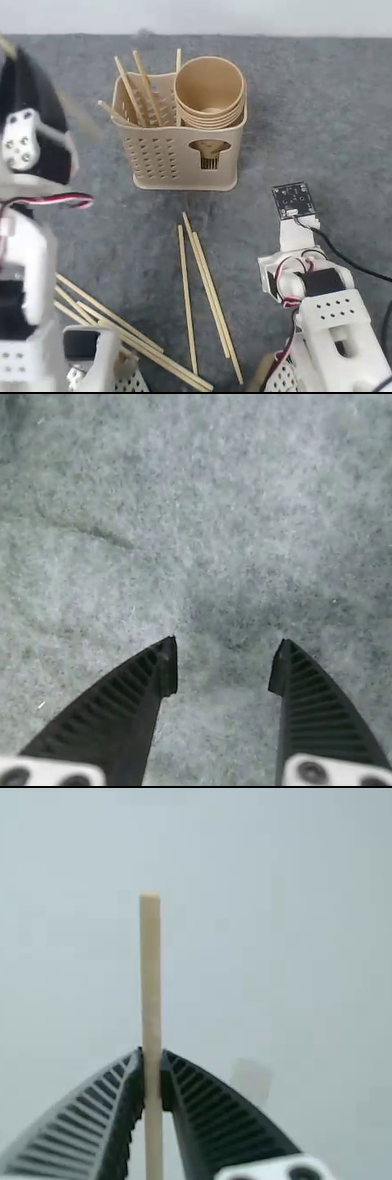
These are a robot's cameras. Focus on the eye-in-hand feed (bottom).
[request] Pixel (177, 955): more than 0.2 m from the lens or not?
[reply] yes
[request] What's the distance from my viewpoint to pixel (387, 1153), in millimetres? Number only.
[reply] 449
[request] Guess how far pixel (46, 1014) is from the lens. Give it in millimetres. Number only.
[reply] 403
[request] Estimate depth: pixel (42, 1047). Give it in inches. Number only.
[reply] 15.8
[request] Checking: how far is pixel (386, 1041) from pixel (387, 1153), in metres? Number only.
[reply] 0.125
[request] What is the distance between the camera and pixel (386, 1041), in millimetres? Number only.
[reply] 449
